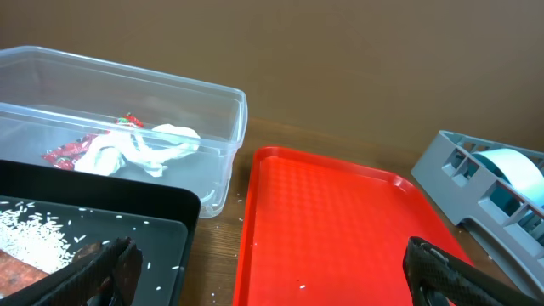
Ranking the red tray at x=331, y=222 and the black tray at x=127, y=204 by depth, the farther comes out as the red tray.
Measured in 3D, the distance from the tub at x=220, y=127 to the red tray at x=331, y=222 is 22.8 centimeters.
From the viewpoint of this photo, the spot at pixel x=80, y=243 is 25.7 centimeters away.
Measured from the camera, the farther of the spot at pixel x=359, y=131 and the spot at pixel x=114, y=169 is the spot at pixel x=359, y=131.
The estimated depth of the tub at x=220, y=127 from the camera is 45.4 centimeters.
